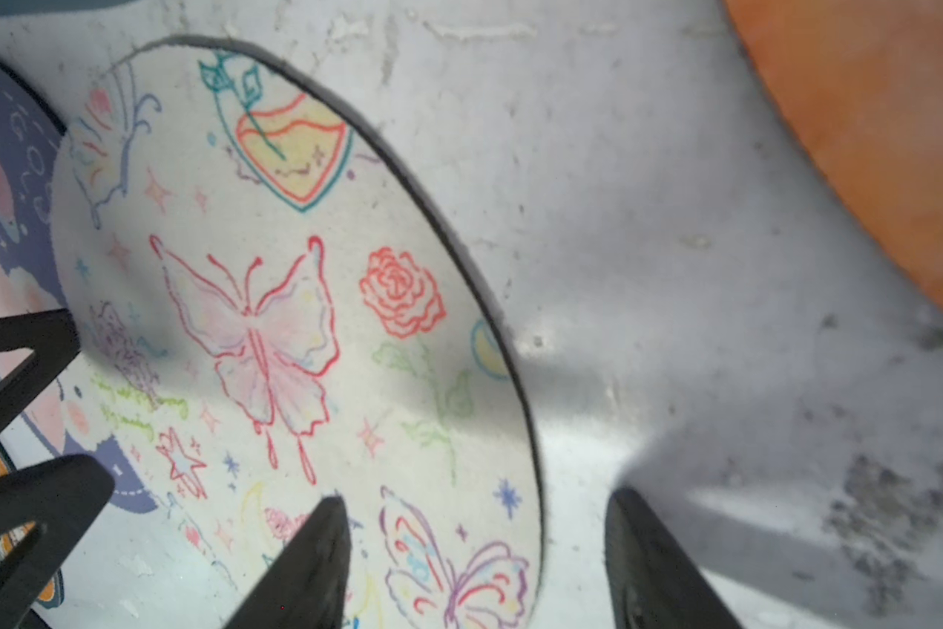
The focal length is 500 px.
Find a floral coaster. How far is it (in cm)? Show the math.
Position in the image: (292, 350)
Edge pixels: (76, 117), (528, 620)
Apparent span = √((528 − 76)² + (620 − 117)²) = 676 px
Real span ≈ 17.6 cm
Distance from the camera = focal length × real span ÷ apparent span = 500 × 17.6 ÷ 676 = 13.0 cm
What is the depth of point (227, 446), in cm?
16.2
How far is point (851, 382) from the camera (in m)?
0.072
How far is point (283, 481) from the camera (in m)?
0.152
